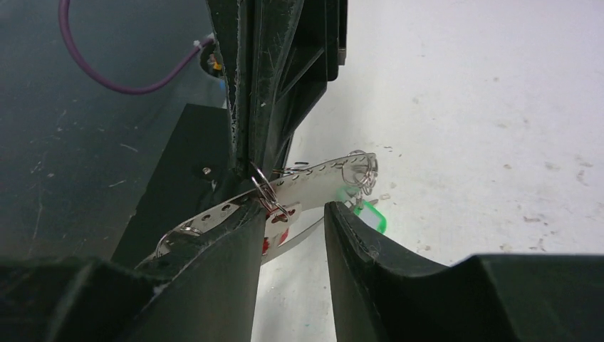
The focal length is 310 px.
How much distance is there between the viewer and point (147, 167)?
338 millimetres

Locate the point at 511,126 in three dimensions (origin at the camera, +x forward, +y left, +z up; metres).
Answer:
(0.365, -0.253, 0.052)

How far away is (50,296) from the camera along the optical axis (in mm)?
32

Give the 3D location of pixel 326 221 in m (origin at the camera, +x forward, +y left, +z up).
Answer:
(0.151, -0.013, -0.025)

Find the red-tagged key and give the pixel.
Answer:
[274,237]

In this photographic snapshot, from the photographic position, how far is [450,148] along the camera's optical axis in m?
0.349

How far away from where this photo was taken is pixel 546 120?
369 millimetres

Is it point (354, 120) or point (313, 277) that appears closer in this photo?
point (313, 277)

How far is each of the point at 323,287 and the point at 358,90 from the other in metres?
0.244

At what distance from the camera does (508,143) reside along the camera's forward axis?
0.353 m

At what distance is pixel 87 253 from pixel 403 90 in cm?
39.4

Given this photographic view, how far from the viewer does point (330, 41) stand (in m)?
0.164

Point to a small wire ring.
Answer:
(265, 187)

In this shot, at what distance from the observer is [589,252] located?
28.9 centimetres

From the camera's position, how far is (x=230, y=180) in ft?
1.072

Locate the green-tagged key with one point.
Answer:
(370, 217)

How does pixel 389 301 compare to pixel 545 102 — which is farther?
pixel 545 102

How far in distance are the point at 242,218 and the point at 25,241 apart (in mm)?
307

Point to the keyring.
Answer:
[370, 173]

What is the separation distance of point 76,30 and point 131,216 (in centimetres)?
33.7
